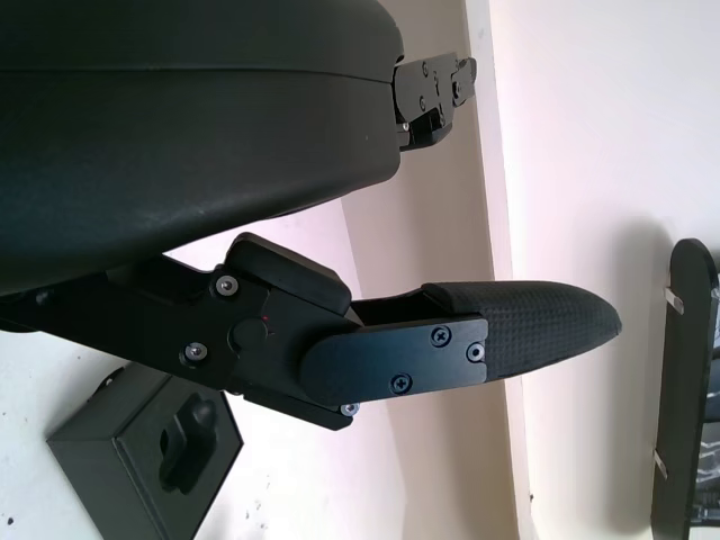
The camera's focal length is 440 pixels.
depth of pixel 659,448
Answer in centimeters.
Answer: ~48.2 centimeters
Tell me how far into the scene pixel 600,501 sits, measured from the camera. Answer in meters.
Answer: ~0.533 meters
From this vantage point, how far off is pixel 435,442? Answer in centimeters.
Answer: ~57.1 centimeters
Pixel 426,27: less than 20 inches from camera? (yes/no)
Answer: yes
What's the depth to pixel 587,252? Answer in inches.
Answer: ~16.9 inches
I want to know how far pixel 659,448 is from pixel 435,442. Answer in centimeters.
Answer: ~25.0 centimeters
